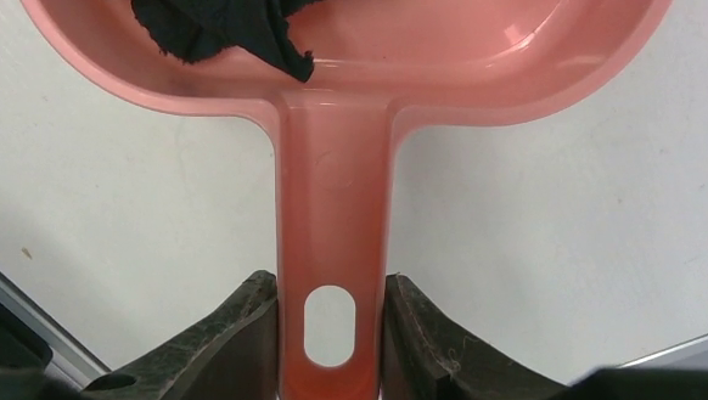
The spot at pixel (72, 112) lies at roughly 188 millimetres from the camera.
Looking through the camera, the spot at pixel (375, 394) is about 130 millimetres away.
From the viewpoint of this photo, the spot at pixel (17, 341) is 237 millimetres away.
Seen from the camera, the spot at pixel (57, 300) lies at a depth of 230 millimetres.
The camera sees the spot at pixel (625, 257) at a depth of 223 millimetres.
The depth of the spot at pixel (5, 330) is 233 millimetres.
